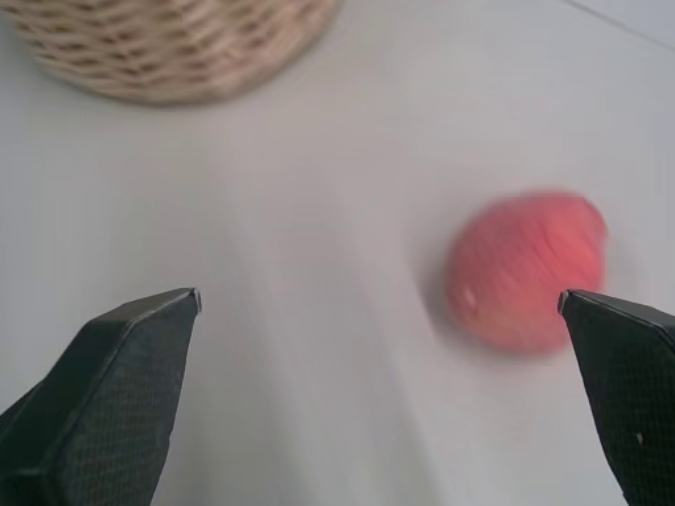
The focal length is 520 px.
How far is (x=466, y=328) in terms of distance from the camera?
0.20m

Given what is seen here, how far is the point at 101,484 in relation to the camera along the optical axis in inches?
2.44

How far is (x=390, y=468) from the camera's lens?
18.9 centimetres

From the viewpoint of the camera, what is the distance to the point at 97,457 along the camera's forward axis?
0.200ft

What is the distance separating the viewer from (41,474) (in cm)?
5.3

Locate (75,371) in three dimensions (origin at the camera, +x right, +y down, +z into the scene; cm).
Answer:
(-3.2, 1.5, 6.4)

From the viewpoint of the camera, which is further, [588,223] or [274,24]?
[274,24]

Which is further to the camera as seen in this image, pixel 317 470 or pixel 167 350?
pixel 317 470

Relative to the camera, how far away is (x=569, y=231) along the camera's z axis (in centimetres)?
17.2

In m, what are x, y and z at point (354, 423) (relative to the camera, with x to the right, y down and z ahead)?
(0.007, 0.065, 0.198)

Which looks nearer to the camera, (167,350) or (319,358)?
(167,350)

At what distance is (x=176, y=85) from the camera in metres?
0.26

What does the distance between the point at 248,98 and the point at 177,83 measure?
40 mm

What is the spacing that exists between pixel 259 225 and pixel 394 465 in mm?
120

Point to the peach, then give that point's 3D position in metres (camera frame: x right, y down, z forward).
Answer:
(526, 270), at (0.063, 0.006, 0.173)

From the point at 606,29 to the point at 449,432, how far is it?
24.7cm

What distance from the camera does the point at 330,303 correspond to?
0.22 meters
